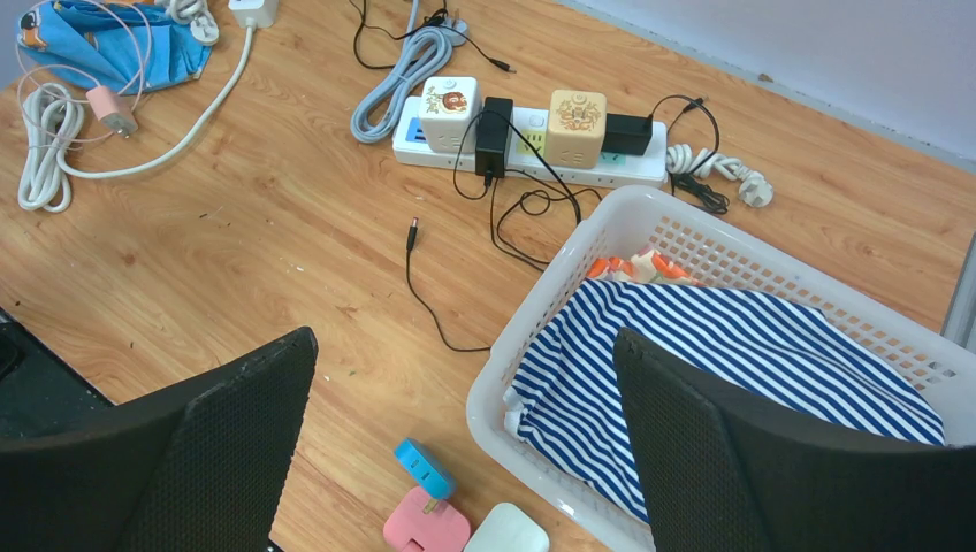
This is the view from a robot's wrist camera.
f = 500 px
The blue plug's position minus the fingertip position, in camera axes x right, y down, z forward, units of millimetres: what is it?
(-49, 127, 243)
